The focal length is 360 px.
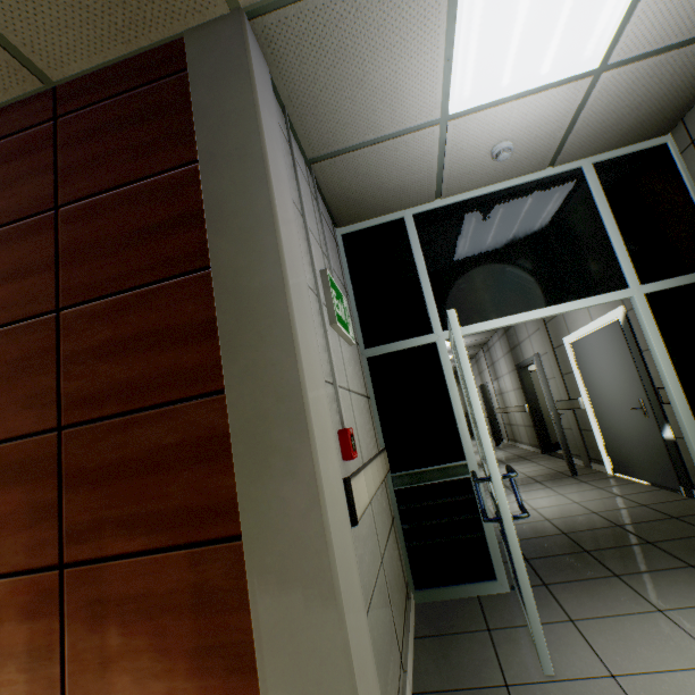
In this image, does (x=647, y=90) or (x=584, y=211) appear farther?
(x=584, y=211)

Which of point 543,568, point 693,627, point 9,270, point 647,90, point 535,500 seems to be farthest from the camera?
point 535,500

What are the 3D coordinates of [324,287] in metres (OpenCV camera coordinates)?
(-0.14, -0.36, 2.18)

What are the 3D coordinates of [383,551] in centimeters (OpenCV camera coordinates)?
(21, 120, 215)

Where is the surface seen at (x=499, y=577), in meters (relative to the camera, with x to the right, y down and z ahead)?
(1.15, 1.74, 2.74)

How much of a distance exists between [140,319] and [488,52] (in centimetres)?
235

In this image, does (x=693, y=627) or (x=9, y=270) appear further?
(x=693, y=627)

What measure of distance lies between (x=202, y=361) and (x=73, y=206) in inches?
40.2

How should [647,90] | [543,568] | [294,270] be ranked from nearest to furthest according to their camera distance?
[294,270] → [647,90] → [543,568]

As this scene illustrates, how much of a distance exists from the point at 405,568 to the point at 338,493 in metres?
2.00

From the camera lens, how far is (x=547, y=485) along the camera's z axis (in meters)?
5.58

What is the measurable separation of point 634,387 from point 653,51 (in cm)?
356

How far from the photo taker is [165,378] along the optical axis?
1.40 m

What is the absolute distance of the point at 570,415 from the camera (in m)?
6.46

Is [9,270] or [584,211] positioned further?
[584,211]

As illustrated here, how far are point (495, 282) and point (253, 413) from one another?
104 inches

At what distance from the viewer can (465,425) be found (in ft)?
9.81

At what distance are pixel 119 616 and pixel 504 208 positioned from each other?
12.2 ft

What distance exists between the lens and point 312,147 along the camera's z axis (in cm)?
250

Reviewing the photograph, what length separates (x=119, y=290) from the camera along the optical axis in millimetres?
1520

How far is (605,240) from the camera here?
3.07 metres

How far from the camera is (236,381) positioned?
1308 mm

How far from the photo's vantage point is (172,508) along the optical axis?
130 centimetres
